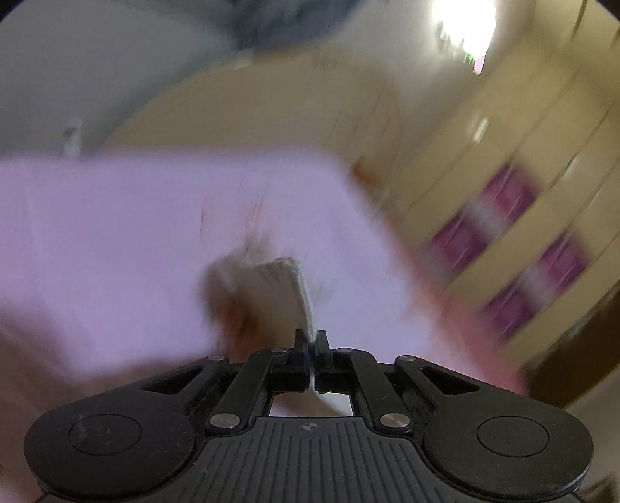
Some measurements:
Taking the point at (377, 137) as the reference, the point at (538, 158) is farther away by 0.9 ft.
The image puts the point at (330, 279) at a depth of 0.7 ft.
Looking at the point at (440, 140) and the point at (493, 379), the camera sits closer to the point at (493, 379).
The point at (495, 84) appears at a camera distance of 5.5 ft.
The depth of the point at (346, 260) is 0.8 ft.
